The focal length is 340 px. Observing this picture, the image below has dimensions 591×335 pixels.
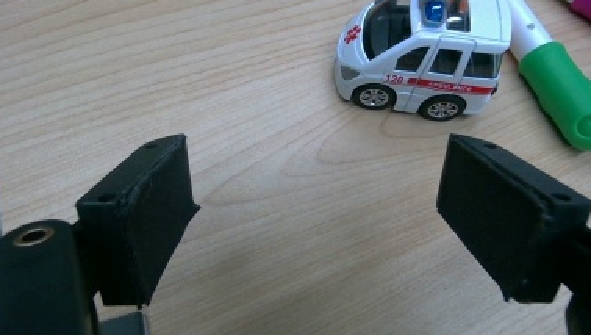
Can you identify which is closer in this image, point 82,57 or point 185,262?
point 185,262

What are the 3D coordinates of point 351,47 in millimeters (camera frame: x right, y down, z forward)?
(22, -48, 135)

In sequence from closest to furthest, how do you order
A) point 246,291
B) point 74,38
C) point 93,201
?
point 93,201
point 246,291
point 74,38

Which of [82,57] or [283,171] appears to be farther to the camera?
[82,57]

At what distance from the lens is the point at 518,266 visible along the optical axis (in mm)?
74

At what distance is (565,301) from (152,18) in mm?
209

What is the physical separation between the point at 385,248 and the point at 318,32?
0.106m

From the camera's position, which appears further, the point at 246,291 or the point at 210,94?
the point at 210,94

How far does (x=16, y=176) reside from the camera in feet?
0.433

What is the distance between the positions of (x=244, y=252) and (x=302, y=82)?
0.257 feet

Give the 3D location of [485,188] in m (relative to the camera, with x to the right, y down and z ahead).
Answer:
(0.047, 0.005, 0.083)

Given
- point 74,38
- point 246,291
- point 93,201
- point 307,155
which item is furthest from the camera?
point 74,38

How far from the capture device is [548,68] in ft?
0.465

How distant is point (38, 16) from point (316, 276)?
182mm

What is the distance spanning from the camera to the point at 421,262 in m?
0.121

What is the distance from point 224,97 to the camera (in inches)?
5.84

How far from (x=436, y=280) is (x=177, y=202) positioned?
9.1cm

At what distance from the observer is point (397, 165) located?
0.448 feet

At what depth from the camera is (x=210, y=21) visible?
0.167m

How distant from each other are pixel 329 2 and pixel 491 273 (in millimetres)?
147

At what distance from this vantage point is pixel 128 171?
0.078 m

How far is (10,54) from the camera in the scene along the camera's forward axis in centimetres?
15.6

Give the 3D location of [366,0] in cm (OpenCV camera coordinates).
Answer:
(3.7, -8.6, 17.4)
